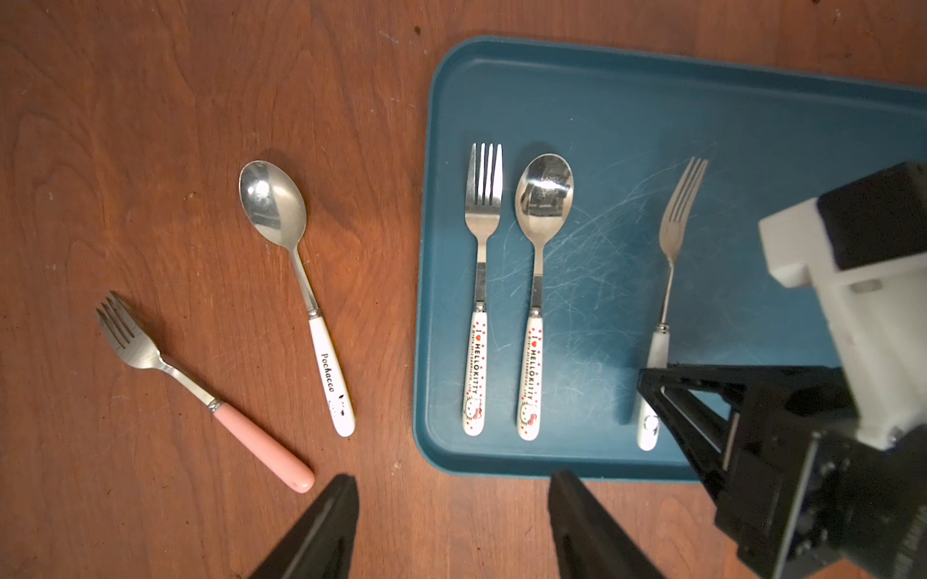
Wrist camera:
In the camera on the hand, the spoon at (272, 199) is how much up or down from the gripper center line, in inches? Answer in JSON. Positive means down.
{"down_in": -1.9}
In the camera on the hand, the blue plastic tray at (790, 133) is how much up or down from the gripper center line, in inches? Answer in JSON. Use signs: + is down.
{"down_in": -3.1}
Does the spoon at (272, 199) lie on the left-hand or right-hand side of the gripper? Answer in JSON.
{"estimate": "left"}
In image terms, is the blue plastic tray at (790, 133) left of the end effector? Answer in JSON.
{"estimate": false}
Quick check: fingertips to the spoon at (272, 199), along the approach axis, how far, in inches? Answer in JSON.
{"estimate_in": 5.2}
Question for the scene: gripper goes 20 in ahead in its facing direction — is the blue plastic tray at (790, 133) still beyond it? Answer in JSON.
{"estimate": false}
